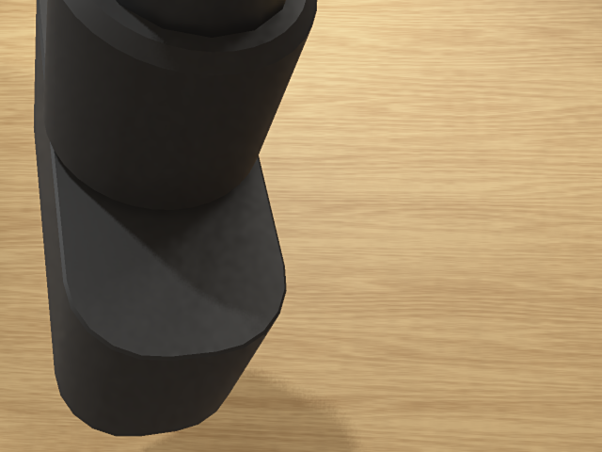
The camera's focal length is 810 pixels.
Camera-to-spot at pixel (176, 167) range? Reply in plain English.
Roughly 7 inches.
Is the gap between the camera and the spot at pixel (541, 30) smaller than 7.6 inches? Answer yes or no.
No.
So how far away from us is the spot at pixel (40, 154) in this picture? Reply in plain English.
Roughly 9 inches from the viewpoint.
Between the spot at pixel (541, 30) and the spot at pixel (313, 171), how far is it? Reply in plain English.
About 6 inches apart.
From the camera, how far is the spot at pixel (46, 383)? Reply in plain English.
The spot at pixel (46, 383) sits about 16 inches away.
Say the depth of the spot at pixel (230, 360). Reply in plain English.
The depth is 7 inches.
